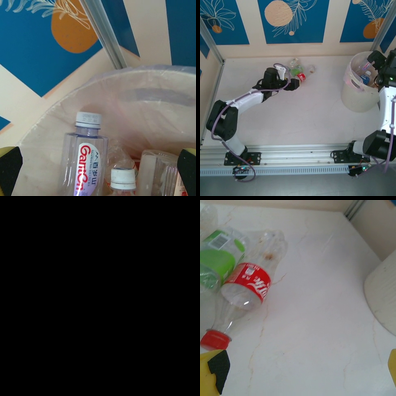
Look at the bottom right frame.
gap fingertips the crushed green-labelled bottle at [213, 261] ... 19.8 cm
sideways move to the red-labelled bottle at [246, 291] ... 8.2 cm to the left
